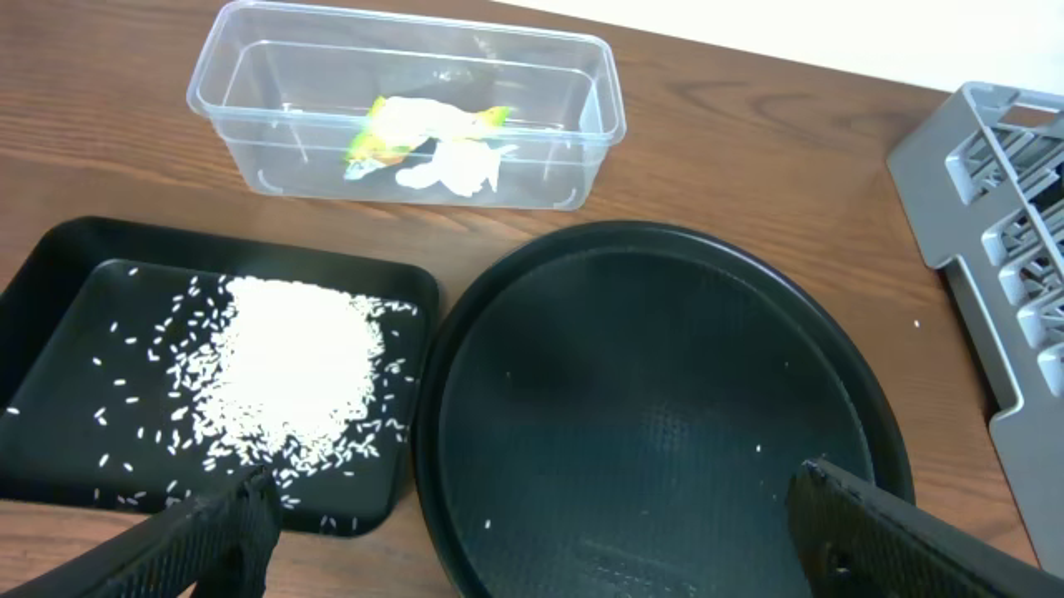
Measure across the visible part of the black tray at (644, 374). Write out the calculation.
Actual size ≈ 35.9 cm
Edges: (419, 410), (888, 410)
Apparent size = 888 - 419 = 469 px
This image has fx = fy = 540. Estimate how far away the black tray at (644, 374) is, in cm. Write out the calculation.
Distance from the camera = focal length · actual size / apparent size = 540 · 35.9 / 469 = 41.3 cm
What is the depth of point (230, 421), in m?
0.359
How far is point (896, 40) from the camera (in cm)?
64.3
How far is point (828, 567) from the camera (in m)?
0.085
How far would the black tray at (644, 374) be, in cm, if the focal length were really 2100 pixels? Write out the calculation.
Distance from the camera = focal length · actual size / apparent size = 2100 · 35.9 / 469 = 160.7 cm
